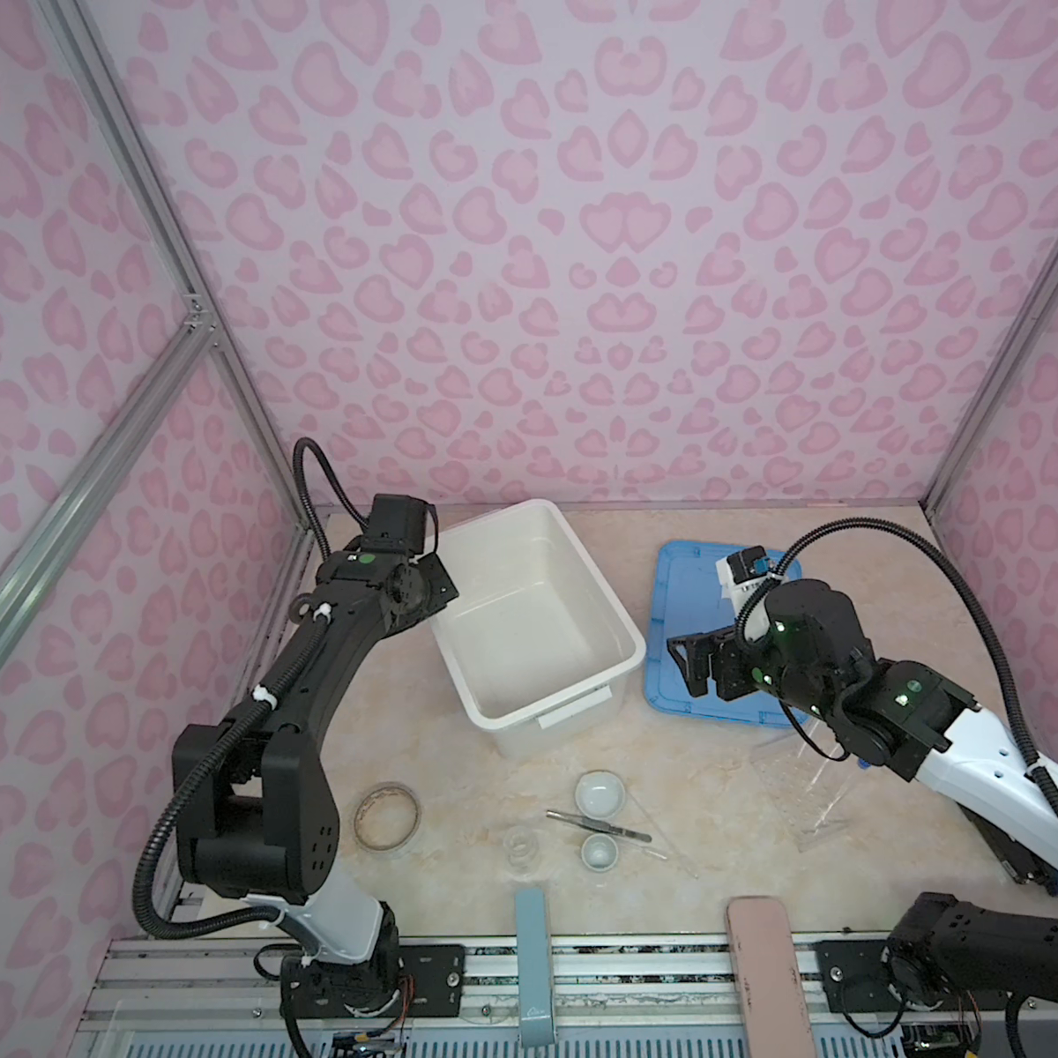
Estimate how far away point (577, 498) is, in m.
1.258
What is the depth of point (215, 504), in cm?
101.3
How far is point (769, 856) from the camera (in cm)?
84.0
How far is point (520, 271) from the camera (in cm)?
93.7
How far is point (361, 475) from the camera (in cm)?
121.5
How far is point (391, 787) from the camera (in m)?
0.883
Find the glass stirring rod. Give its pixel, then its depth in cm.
(642, 807), 88.0 cm
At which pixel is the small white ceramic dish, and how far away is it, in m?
(599, 852), 0.832 m
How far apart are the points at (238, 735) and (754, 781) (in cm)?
67.9
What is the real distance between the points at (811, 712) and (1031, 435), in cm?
71.9
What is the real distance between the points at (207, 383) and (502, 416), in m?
0.445
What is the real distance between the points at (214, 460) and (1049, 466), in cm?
125.2
